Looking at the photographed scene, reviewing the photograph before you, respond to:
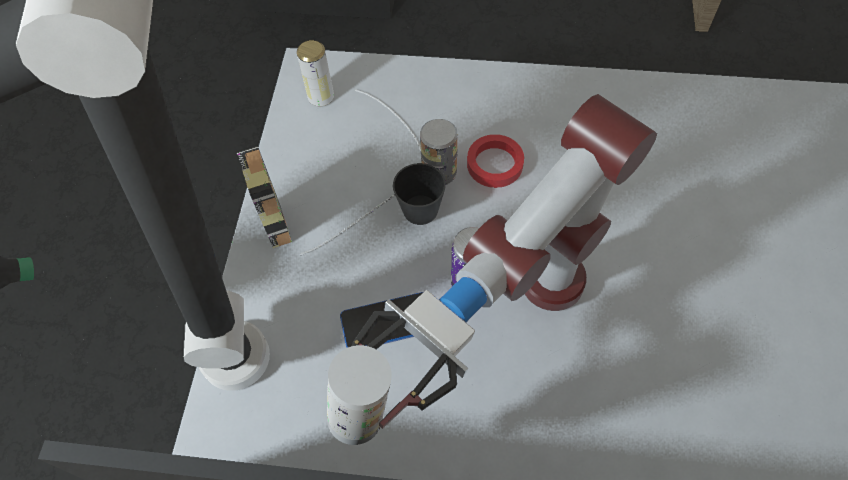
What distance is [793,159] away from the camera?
132.4cm

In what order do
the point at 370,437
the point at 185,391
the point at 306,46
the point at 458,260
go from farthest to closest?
the point at 185,391, the point at 306,46, the point at 458,260, the point at 370,437

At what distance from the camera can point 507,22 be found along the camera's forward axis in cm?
253.4

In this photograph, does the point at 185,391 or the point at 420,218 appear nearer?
the point at 420,218

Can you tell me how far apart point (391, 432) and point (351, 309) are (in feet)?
0.711

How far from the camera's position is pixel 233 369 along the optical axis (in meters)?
1.112

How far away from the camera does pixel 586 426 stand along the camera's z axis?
42.83 inches

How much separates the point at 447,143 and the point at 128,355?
1.223 metres

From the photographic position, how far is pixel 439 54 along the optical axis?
8.091 feet

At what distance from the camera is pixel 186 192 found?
2.370 feet

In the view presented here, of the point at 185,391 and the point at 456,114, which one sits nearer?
the point at 456,114

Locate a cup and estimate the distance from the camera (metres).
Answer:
(419, 192), 1.295 metres

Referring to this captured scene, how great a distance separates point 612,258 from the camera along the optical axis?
4.038ft

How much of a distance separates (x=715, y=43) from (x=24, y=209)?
2.346 metres

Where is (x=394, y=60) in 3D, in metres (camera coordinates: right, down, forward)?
(-0.062, -0.375, 1.474)

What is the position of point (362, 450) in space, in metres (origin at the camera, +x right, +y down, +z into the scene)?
(-0.094, 0.322, 1.079)

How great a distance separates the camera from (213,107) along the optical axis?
237.4 cm

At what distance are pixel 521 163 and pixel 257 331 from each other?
1.836ft
